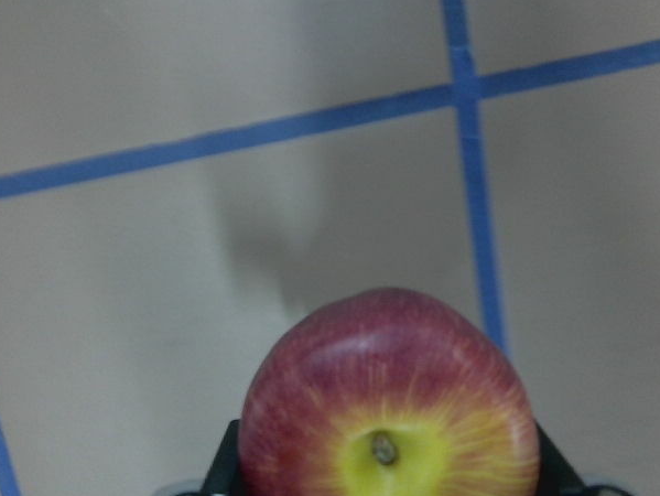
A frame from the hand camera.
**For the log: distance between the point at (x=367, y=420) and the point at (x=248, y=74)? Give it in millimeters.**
147 mm

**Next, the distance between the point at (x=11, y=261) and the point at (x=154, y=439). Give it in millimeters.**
99 mm

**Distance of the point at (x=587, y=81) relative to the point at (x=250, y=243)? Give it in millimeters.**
155 mm

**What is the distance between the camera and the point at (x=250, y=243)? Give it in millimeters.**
219 mm

